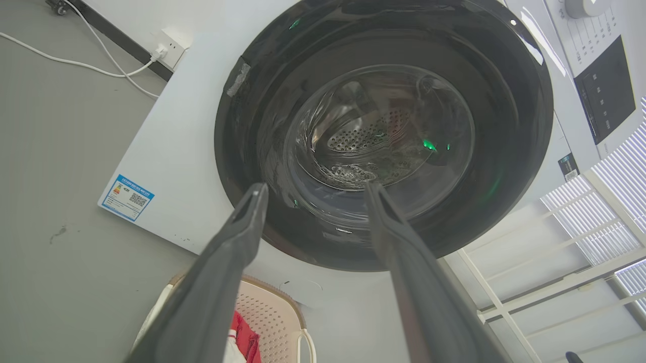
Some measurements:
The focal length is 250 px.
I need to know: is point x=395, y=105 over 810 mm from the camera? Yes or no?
no
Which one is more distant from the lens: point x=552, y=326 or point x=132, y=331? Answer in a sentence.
Point x=552, y=326 sits farther back.
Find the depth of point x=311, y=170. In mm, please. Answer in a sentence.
I'd say 474 mm.
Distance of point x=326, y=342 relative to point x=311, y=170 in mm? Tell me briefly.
560 mm
